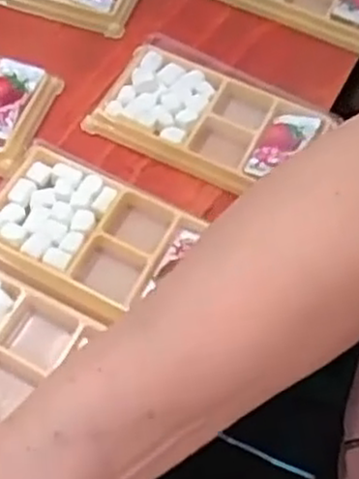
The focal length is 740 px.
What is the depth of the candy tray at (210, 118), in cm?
44.9
